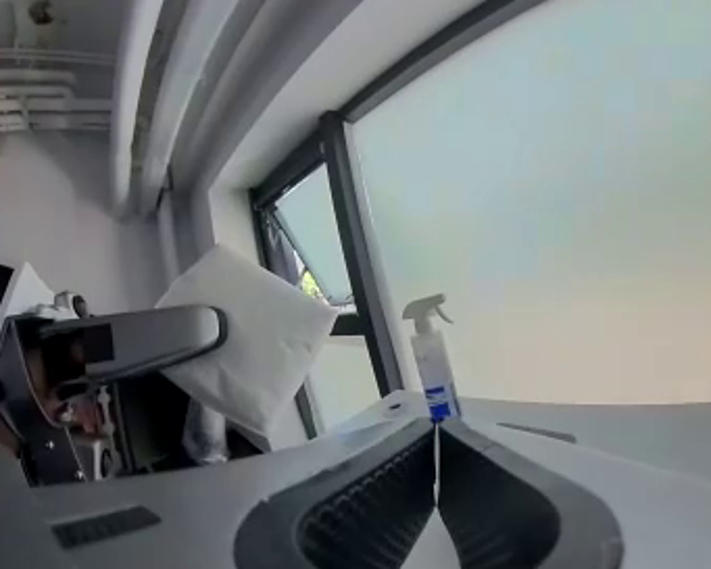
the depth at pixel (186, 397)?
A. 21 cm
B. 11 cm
A. 21 cm
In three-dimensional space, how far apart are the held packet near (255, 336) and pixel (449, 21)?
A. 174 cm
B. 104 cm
B. 104 cm
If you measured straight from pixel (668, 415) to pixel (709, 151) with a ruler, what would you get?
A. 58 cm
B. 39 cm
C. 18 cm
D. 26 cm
A. 58 cm
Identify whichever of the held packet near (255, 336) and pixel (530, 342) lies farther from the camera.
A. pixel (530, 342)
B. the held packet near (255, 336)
A. pixel (530, 342)
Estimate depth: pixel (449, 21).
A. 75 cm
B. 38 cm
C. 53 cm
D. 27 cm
A. 75 cm
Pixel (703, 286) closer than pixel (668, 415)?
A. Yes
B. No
B. No
